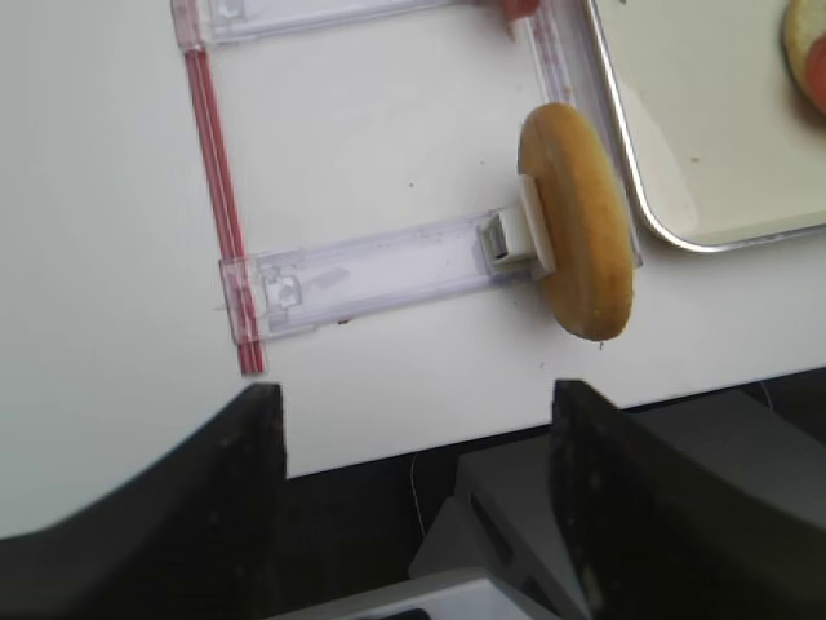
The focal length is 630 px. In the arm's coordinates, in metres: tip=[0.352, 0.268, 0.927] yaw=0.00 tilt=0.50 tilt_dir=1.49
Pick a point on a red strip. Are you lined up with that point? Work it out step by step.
Red strip: at (251, 355)
Where the gripper would land: (398, 384)
Offset right in the picture: about -0.067 m
Offset up in the picture: about 0.014 m
Picture right, in the arm's axes = (cos(yaw), sin(yaw)) = (cos(0.00), sin(0.00)) = (1.000, 0.000)
Picture up, in the arm's axes = (-sin(yaw), cos(yaw)) = (0.000, 1.000)
Move = offset right * picture right + offset up * picture up = -0.067 * (1.000, 0.000) + 0.014 * (0.000, 1.000) = (-0.067, 0.014) m
New position = tip + move = (0.352, 0.268) + (-0.067, 0.014) = (0.285, 0.282) m
Distance to move = sqrt((-0.067)^2 + 0.014^2) = 0.068 m
Lined up (within 0.02 m)? 0.068 >= 0.02, so no
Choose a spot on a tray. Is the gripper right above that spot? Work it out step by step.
Tray: at (724, 142)
Where the gripper would land: (398, 384)
Offset right in the picture: about 0.158 m
Offset up in the picture: about 0.114 m
Picture right, in the arm's axes = (cos(yaw), sin(yaw)) = (cos(0.00), sin(0.00)) = (1.000, 0.000)
Picture up, in the arm's axes = (-sin(yaw), cos(yaw)) = (0.000, 1.000)
Move = offset right * picture right + offset up * picture up = 0.158 * (1.000, 0.000) + 0.114 * (0.000, 1.000) = (0.158, 0.114) m
New position = tip + move = (0.352, 0.268) + (0.158, 0.114) = (0.510, 0.382) m
Distance to move = sqrt(0.158^2 + 0.114^2) = 0.195 m
Lined up (within 0.02 m)? 0.195 >= 0.02, so no
